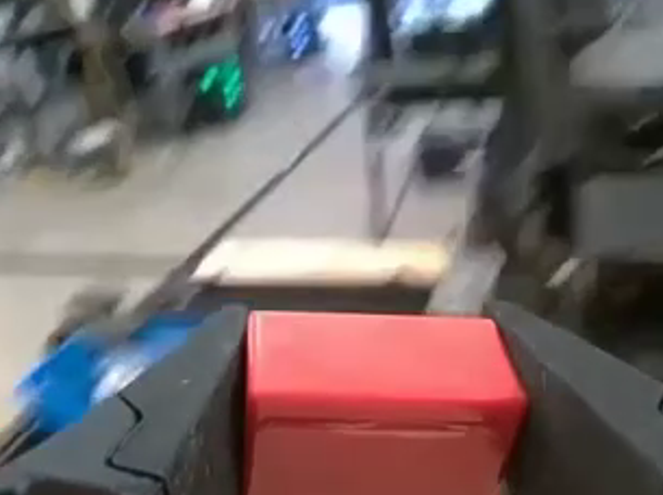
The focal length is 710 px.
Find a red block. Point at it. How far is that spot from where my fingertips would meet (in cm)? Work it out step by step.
Where the fingertips would meet: pixel (362, 328), depth ≈ 11.0 cm
Red block: pixel (385, 396), depth ≈ 9.0 cm
Ahead = object depth - fingertip depth = 9.0 - 11.0 = -2.0 cm
Right of the fingertips ≈ 0.1 cm
Down from the fingertips ≈ 0.5 cm
Straight-line distance = √(ahead² + right² + down²) = √((-2.0)² + 0.1² + 0.5²) = 2.1 cm
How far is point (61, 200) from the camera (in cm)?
402.4
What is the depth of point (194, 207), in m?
3.583
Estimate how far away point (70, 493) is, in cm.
4.4
